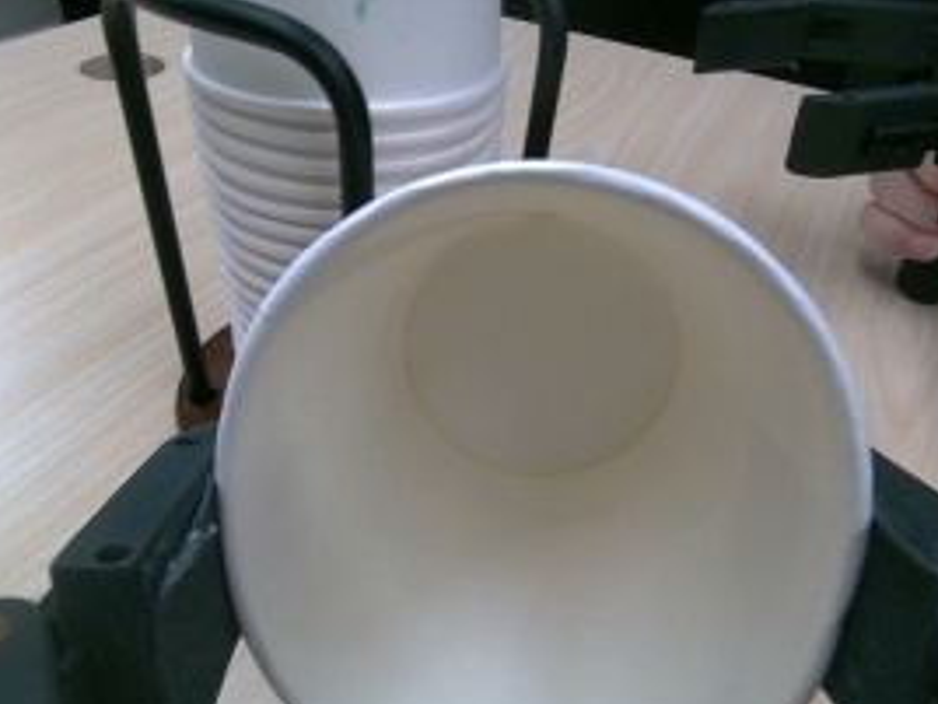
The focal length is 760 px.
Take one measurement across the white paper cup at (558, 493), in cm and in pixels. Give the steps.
Real span ≈ 6.4 cm
Edges: (222, 493), (869, 493)
Span in pixels = 869 - 222 = 647 px
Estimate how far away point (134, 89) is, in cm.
16.6
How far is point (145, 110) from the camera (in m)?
0.17
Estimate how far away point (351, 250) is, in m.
0.07
